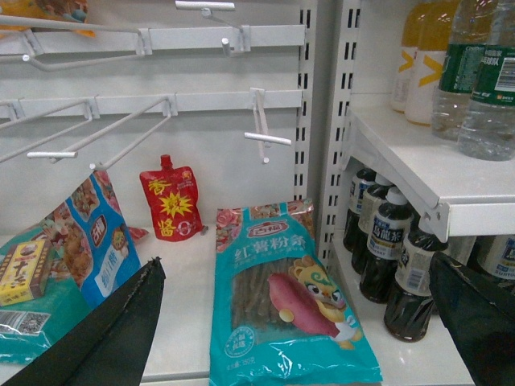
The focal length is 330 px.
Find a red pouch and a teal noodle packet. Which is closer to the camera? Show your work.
Red pouch: at (170, 190), depth ≈ 60.1 cm
Teal noodle packet: at (286, 329), depth ≈ 40.5 cm
Compare the depths: 40.5 < 60.1
Answer: teal noodle packet
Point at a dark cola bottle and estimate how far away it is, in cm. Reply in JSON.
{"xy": [362, 181], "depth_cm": 60.6}
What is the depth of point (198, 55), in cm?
53.0
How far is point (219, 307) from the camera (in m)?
0.470
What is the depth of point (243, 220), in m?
0.653
